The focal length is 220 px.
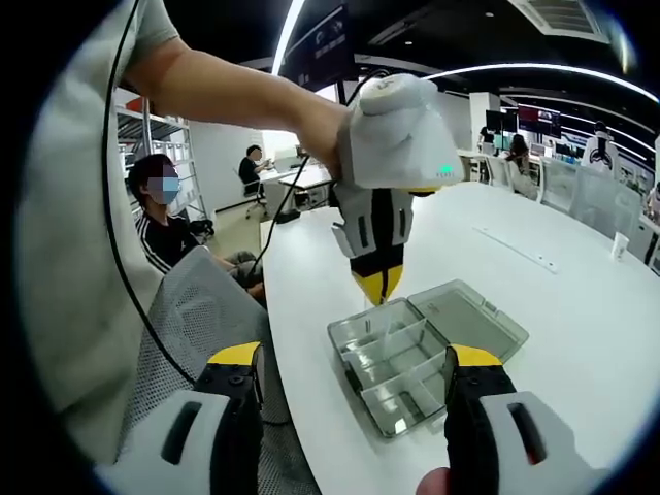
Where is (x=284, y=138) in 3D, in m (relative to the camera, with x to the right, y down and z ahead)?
(-1.168, -2.132, 3.609)

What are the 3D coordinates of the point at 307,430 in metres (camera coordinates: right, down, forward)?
(-0.042, 0.197, 0.177)

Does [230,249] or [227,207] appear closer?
[230,249]

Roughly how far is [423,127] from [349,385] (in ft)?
0.878

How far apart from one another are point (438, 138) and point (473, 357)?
0.120 m

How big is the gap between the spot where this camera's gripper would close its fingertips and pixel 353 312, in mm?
219

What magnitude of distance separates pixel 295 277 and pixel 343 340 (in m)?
0.206

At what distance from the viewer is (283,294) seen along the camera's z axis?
400 mm

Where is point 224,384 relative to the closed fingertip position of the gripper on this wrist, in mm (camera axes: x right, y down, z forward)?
(-60, -2, -62)

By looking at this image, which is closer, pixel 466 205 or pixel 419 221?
pixel 419 221

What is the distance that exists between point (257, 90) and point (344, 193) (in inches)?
5.04

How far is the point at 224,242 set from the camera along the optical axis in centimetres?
257.6

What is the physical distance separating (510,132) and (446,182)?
13.494 ft

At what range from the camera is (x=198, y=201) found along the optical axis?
296.3 centimetres

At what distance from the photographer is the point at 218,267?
0.308m

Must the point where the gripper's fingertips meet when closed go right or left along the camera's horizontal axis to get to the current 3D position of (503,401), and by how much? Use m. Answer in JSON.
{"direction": "right", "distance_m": 0.044}

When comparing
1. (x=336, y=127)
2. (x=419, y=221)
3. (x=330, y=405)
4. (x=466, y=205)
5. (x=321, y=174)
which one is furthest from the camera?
(x=321, y=174)

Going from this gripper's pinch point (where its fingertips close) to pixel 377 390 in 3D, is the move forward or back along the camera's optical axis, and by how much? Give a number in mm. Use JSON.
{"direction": "forward", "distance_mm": 54}

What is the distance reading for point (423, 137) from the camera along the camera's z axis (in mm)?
104

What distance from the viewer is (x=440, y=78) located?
3.608 metres

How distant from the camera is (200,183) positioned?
342.5 cm

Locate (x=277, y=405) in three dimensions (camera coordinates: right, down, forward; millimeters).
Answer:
(-86, 195, 216)

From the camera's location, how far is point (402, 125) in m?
0.097

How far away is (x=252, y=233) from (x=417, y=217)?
99.46 inches

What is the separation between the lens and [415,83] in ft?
0.289

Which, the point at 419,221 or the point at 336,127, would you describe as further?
the point at 419,221

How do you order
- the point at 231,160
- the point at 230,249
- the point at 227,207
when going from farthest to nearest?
the point at 227,207, the point at 231,160, the point at 230,249
